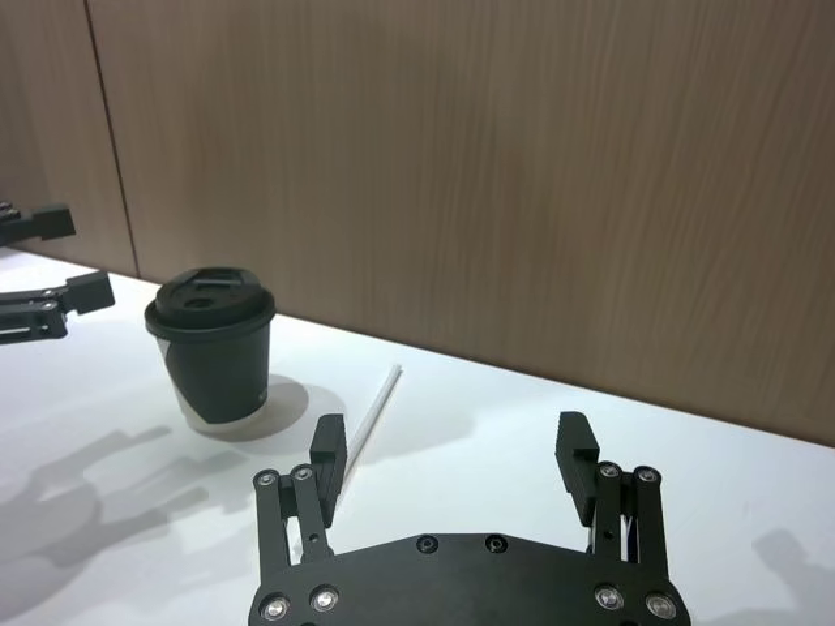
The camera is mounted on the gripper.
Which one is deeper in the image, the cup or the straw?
the straw
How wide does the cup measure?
approximately 78 mm
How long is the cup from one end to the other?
approximately 118 mm
